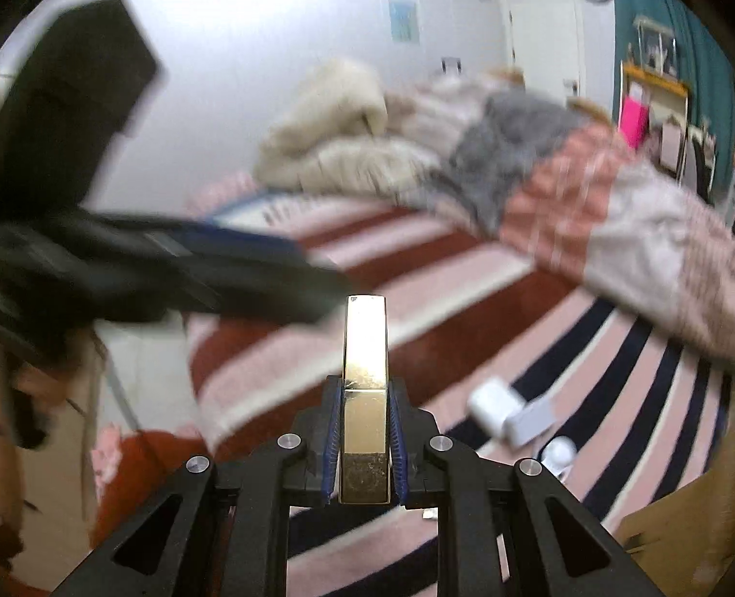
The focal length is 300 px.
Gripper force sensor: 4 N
I need to know which is nearer the camera, the point at <518, 209> or the point at <324, 432>. point at <324, 432>
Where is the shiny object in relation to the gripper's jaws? It is held between the two jaws of the gripper.
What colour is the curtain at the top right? Teal
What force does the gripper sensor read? 4 N
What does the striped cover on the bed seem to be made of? It seems to be made of soft fabric.
the depth at the spot @ <493, 406> in cm? Digits only. 22.8
